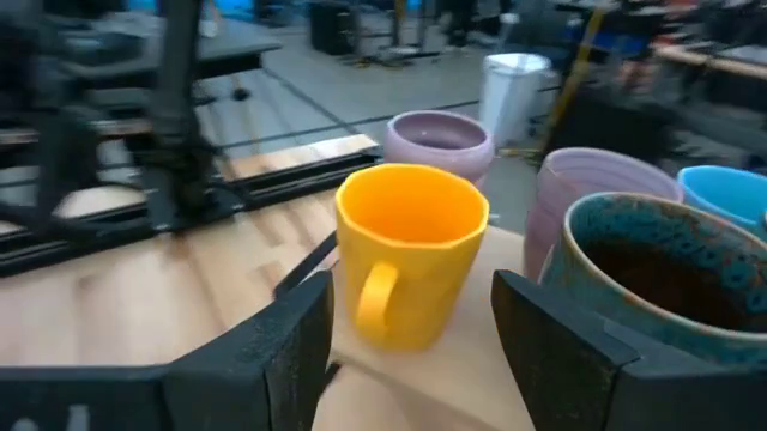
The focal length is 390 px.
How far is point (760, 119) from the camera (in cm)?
204.2
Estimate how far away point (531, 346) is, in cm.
8.4
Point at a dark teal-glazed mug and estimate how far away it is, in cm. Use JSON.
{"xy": [656, 263], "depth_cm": 22.1}
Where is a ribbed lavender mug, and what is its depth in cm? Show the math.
Pixel: (435, 138)
Edge pixels: (387, 127), (492, 157)
Size in pixels = sqrt((492 - 387)^2 + (157 - 127)^2) = 109 px
True size ≈ 8.0 cm
Depth = focal length * true size / size in pixels = 390 * 8.0 / 109 = 28.6 cm
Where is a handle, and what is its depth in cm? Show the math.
Pixel: (381, 277)
Edge pixels: (369, 335), (382, 262)
Size in pixels = sqrt((382 - 369)^2 + (335 - 262)^2) = 74 px
True size ≈ 3.6 cm
Depth = focal length * true size / size in pixels = 390 * 3.6 / 74 = 19.0 cm
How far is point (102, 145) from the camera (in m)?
0.289
